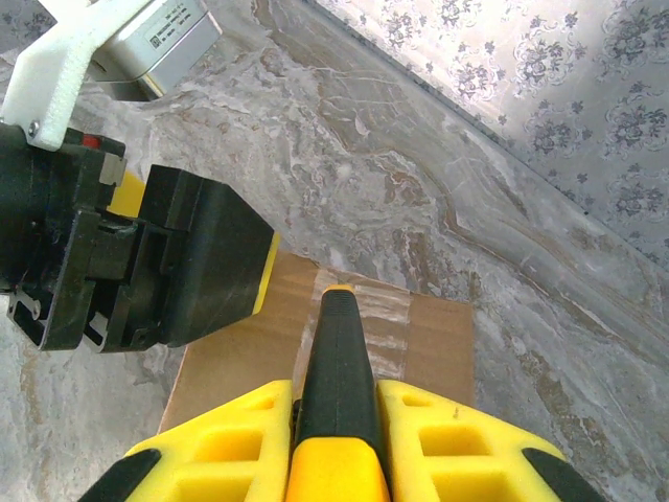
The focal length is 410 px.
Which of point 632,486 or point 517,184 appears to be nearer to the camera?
point 632,486

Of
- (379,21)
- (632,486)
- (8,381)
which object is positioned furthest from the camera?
(379,21)

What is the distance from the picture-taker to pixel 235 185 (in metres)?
0.416

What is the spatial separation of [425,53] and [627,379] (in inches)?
16.86

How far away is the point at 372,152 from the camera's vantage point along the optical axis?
0.464 metres

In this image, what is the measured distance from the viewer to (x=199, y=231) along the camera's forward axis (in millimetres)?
143

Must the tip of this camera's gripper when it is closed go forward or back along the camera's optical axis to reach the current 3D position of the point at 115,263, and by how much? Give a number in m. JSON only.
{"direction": "forward", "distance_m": 0.030}

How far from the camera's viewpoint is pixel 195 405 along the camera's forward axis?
169 mm

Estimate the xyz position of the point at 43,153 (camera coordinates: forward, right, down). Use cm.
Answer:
(12.9, -9.3, -3.1)

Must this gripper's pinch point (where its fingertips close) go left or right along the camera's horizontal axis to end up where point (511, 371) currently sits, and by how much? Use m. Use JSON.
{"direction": "right", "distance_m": 0.159}

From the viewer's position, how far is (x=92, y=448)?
0.295 metres

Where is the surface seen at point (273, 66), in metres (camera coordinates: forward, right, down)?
(0.504, -0.078, -0.230)

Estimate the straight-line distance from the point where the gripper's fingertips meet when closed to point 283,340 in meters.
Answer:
0.099

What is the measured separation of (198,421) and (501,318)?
0.371 m

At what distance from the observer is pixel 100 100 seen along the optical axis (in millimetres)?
440

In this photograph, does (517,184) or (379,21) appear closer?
(517,184)

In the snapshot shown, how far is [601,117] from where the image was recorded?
421mm

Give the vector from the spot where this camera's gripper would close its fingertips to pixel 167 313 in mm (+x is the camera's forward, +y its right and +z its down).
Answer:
(49, -60, -14)

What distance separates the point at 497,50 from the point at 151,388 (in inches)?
19.07

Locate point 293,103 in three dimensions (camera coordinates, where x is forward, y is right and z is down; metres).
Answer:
(0.480, -0.050, -0.175)

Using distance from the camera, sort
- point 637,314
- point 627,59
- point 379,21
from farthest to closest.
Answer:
point 379,21 > point 637,314 > point 627,59

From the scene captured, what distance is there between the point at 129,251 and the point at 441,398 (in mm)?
101

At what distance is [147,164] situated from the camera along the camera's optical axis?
412 millimetres

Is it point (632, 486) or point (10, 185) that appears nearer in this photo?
point (10, 185)

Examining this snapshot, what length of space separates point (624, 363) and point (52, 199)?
0.470 metres

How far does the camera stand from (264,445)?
0.067 meters

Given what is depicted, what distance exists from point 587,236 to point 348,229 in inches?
10.82
